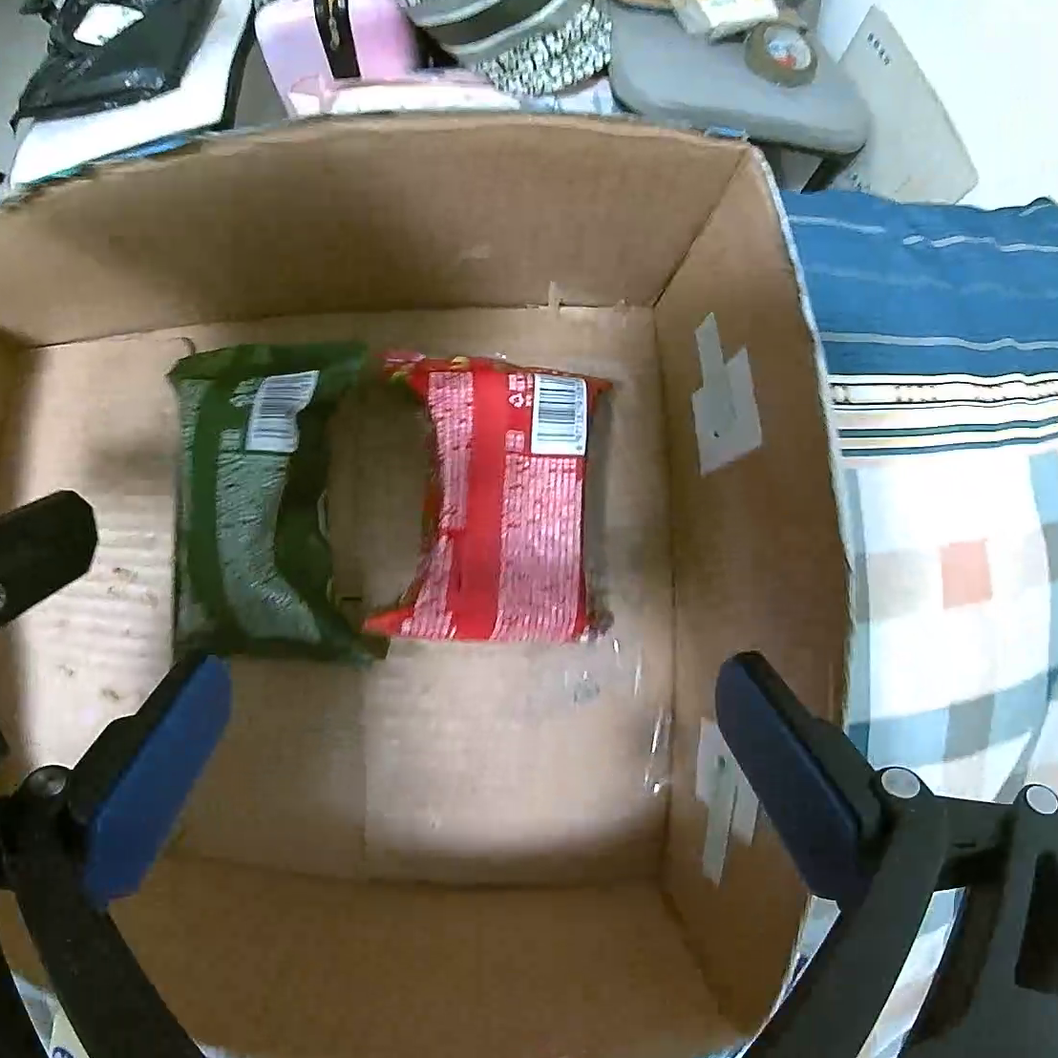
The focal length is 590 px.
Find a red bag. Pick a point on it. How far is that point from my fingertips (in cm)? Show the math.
Where the fingertips would meet: pixel (475, 648), depth ≈ 12.9 cm
Red bag: pixel (510, 508), depth ≈ 18.9 cm
Forward = object depth - fingertip depth = 18.9 - 12.9 = 6.0 cm
Right of the fingertips ≈ 1.2 cm
Down from the fingertips ≈ -2.9 cm
Total distance = √(forward² + right² + down²) = √(6.0² + 1.2² + (-2.9)²) = 6.8 cm
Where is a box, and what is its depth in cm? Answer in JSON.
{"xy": [753, 451], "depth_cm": 15.5}
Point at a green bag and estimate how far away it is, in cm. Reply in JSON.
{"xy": [252, 508], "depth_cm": 17.7}
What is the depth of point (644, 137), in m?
0.137
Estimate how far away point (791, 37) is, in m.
0.581
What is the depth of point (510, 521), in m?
0.189
